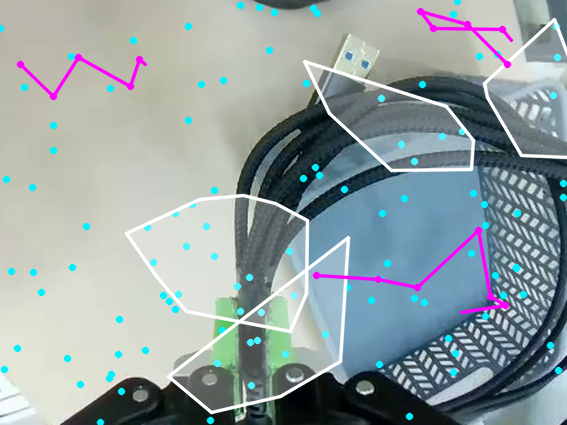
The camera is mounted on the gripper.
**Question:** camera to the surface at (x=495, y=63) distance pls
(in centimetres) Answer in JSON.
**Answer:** {"value_cm": 38.8}

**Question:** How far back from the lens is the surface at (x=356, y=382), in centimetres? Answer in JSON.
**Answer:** {"value_cm": 10.3}

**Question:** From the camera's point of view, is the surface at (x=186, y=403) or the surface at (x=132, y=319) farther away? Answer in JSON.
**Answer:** {"value": "surface at (x=132, y=319)"}

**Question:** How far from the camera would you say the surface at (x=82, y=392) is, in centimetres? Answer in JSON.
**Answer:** {"value_cm": 40.1}

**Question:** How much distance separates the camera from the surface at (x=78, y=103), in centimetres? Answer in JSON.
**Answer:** {"value_cm": 30.7}

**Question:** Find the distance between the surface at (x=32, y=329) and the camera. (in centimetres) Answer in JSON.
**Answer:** {"value_cm": 36.3}

